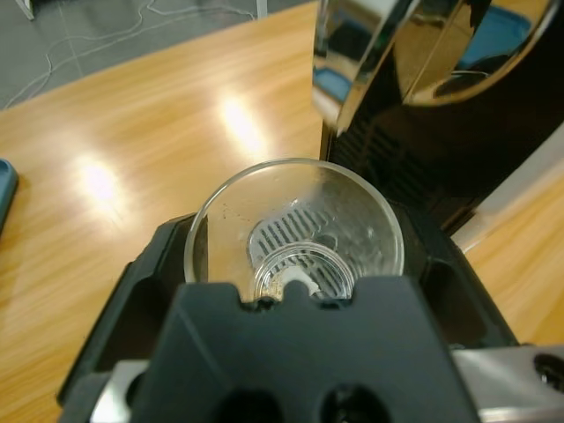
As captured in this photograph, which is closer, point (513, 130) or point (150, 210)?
point (513, 130)

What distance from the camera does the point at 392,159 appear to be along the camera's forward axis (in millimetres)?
115

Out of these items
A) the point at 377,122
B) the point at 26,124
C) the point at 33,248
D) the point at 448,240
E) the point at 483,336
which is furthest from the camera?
the point at 26,124

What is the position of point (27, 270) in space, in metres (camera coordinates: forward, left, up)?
(0.205, 0.208, -0.034)

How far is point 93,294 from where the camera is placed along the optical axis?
19.5 cm

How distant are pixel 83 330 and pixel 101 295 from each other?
0.082 ft

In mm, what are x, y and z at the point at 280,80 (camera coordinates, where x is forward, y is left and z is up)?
(315, 9, 178)

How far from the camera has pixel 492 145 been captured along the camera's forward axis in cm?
7.6

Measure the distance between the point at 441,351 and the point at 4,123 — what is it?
45.6 centimetres

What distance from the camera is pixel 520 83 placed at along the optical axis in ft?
0.200

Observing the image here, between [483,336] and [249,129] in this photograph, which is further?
[249,129]

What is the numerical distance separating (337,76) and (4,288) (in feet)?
0.924

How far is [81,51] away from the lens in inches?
67.84

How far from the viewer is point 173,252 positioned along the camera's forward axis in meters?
0.090

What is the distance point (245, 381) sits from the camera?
0.140ft

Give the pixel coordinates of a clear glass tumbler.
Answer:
(295, 231)

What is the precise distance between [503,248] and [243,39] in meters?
0.395

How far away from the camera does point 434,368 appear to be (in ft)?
0.138
